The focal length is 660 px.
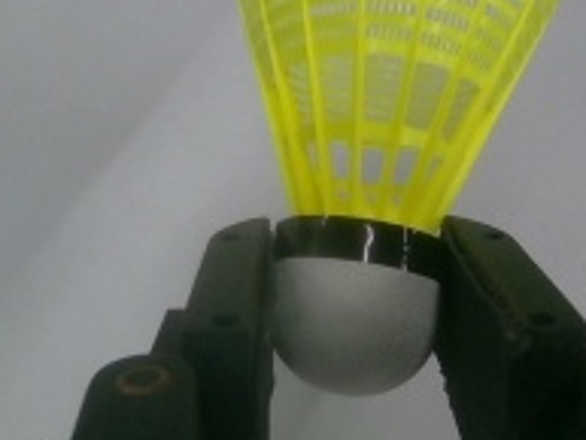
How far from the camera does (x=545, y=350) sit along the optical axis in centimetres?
7.0

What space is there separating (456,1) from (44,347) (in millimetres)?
151

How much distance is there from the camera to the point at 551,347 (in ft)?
0.231

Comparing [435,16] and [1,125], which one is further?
[1,125]

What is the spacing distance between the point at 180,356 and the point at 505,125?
0.196m

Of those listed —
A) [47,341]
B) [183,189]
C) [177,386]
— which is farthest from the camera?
[183,189]

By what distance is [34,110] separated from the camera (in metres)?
0.197

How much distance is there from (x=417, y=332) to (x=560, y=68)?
20.1 centimetres

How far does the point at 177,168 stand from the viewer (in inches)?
8.06

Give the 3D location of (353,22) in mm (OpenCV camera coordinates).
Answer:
(7, -24, 80)

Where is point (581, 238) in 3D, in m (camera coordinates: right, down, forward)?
(0.105, 0.007, 0.239)

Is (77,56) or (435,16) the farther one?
(77,56)

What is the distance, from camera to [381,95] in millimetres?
82

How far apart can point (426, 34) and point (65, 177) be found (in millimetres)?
143

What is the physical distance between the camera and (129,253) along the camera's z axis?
0.195 metres

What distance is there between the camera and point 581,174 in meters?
0.245

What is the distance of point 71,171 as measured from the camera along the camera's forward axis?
0.643 feet

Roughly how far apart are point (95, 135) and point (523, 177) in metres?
0.148

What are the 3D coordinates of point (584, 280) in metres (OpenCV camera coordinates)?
(0.104, 0.022, 0.235)

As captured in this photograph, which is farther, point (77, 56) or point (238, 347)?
point (77, 56)

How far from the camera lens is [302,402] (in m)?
0.199

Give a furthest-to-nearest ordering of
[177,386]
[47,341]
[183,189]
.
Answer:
[183,189]
[47,341]
[177,386]

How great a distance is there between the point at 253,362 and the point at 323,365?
0.017 m
